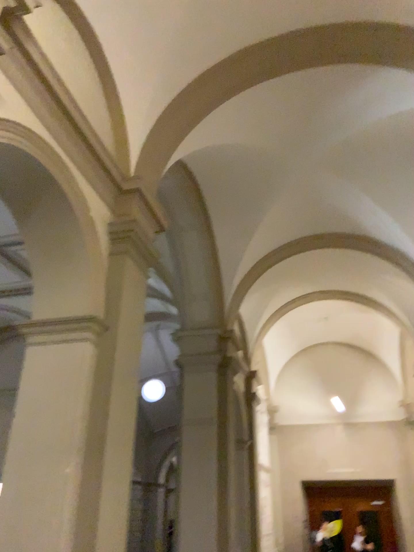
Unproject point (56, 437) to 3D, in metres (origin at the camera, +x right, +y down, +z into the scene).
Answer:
(-1.15, 1.23, 3.50)

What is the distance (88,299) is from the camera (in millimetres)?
4004

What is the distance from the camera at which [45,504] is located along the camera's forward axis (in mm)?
3285

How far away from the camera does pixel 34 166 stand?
3.45 meters

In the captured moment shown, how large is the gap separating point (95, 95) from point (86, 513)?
3713 mm

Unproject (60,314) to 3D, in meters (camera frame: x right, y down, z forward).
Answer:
(-1.28, 0.35, 4.02)

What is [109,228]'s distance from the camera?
4.30 m

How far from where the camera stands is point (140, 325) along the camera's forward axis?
4.47m

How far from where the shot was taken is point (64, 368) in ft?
12.3

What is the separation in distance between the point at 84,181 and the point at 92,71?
129cm

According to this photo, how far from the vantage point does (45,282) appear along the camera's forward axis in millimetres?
4086

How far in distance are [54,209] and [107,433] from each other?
6.23 ft

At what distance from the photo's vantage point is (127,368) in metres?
4.09

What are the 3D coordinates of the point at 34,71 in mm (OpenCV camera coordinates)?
(-1250, -1466, 3334)

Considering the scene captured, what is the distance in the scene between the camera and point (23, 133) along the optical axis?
3.26 metres
